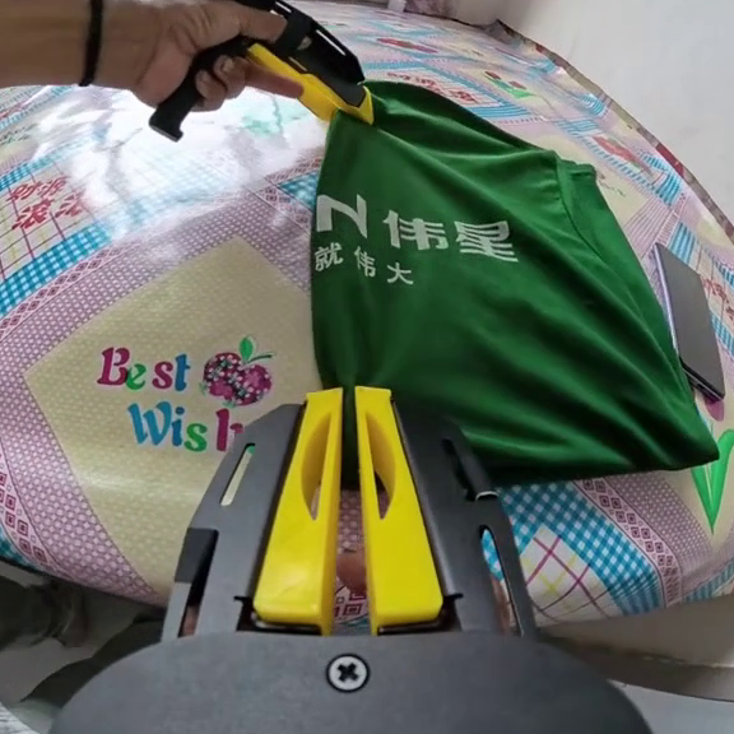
[request] Verify: pixel (474, 224) has smaller depth from the camera than pixel (548, 599). Write 1 for yes and 0 for no.
[reply] 0
[request] Which one is farther, camera-wise: pixel (611, 315) or pixel (223, 163)?
[reply] pixel (223, 163)
[request] What's the distance to pixel (198, 184) from the camera position in cm? Digits only.
[reply] 26.8
[request] Which is the more distant of pixel (93, 244) and pixel (45, 461)?
[reply] pixel (93, 244)
